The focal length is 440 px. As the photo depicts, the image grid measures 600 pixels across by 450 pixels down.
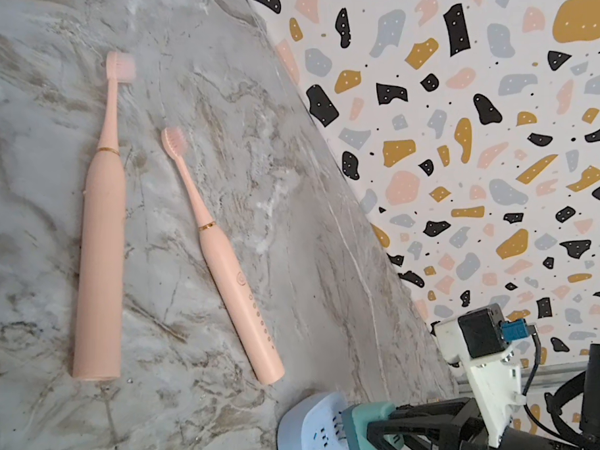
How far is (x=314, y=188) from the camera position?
1.850 feet

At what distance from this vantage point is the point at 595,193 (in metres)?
0.64

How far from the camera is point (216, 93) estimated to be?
43.7cm

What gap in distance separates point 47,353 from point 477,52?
54.8 centimetres

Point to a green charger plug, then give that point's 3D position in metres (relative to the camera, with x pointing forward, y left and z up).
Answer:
(362, 425), at (0.384, -0.056, -0.170)

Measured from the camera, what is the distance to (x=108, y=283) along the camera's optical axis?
0.853 feet

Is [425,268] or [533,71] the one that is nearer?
[533,71]

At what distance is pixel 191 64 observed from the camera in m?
0.42

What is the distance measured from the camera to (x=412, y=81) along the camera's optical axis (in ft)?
1.96

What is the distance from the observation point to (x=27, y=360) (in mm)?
230

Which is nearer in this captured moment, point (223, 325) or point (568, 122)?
point (223, 325)

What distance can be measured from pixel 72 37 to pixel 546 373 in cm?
95.5

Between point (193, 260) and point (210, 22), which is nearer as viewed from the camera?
point (193, 260)

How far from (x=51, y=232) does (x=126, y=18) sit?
0.603 feet

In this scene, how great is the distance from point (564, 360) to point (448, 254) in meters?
0.35

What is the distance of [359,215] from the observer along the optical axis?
673 mm

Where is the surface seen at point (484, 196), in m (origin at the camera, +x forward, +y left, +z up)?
(0.678, -0.282, 0.038)

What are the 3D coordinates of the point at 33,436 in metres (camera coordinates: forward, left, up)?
(0.221, 0.137, -0.102)
